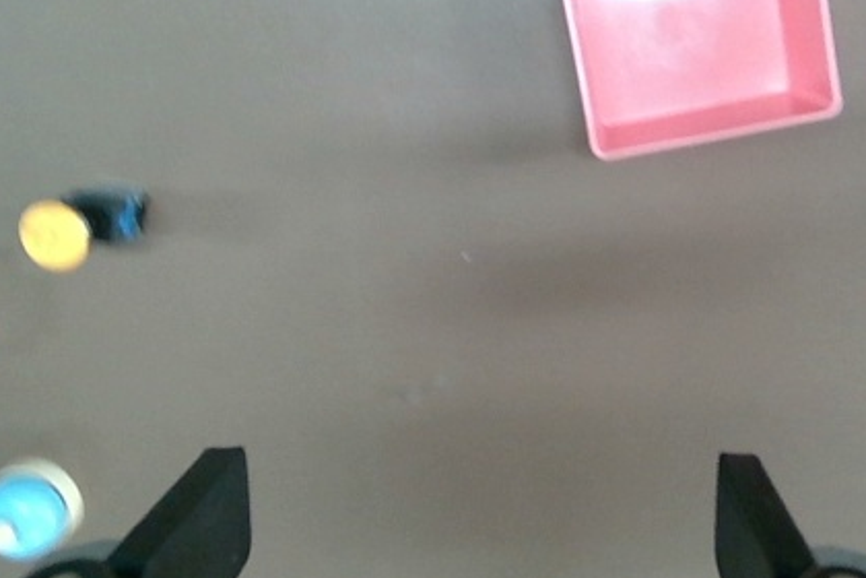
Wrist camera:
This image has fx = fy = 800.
For the fingertips to be even with the yellow button, the arm must advance 30.4 centimeters.
The lateral and vertical move bringing the gripper in line with the pink rectangular bin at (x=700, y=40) is 11.6 centimeters right and 11.0 centimeters up.
The TCP must translate sideways to align with the yellow button, by 27.2 centimeters left.
The remaining forward travel before the fingers are even with the pink rectangular bin is 36.7 centimeters.
